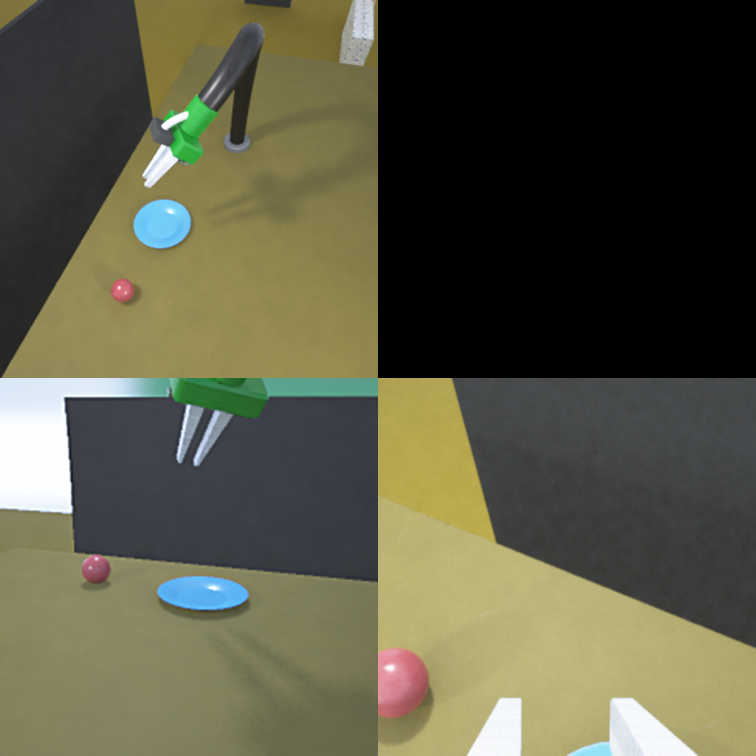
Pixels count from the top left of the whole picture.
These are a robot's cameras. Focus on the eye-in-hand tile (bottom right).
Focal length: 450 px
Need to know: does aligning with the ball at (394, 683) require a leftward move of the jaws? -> Yes.
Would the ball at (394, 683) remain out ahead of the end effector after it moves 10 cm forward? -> Yes.
